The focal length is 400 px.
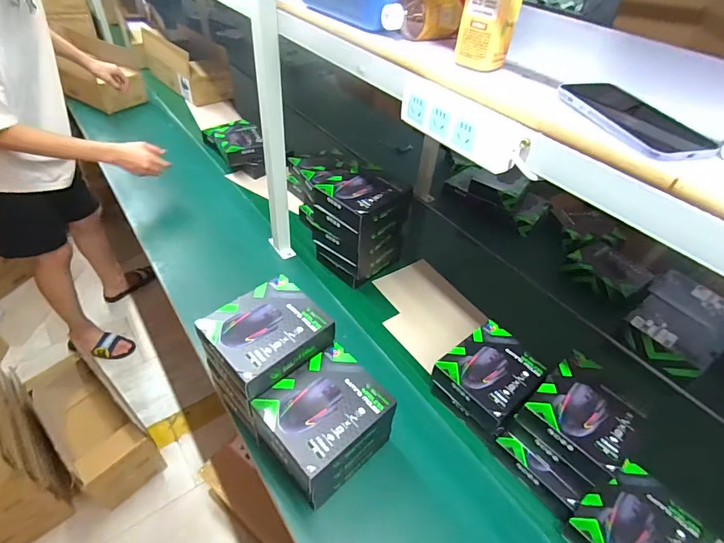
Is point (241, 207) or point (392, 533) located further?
point (241, 207)

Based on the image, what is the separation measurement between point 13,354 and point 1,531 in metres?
0.73

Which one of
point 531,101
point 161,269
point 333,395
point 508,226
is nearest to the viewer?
point 531,101

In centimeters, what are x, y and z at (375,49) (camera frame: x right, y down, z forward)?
(1.9, -31.2, 56.5)

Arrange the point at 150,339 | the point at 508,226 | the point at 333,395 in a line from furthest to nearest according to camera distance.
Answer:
the point at 150,339 > the point at 508,226 > the point at 333,395

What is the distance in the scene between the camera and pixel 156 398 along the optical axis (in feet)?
5.05

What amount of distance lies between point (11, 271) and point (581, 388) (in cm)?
207.0

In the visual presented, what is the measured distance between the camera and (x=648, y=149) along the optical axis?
0.36 metres

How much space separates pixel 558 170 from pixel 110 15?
2666mm

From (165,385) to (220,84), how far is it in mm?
1259

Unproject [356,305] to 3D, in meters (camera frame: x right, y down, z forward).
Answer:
(-0.013, 0.087, 1.023)

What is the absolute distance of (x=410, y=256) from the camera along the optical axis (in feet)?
4.91

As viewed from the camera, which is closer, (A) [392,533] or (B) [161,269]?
(A) [392,533]

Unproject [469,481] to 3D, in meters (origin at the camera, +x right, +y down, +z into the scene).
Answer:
(0.199, 0.390, 0.745)

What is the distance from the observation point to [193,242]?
1129 mm

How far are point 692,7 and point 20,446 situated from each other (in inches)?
91.93

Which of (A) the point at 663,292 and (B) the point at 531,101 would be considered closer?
(B) the point at 531,101

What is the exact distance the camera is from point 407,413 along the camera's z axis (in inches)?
32.67

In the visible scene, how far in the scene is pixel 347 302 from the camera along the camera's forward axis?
1027 mm

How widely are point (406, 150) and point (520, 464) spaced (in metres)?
1.18

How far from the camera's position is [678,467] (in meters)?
1.02

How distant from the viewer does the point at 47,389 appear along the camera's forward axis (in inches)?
52.78

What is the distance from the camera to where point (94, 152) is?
3.481 ft
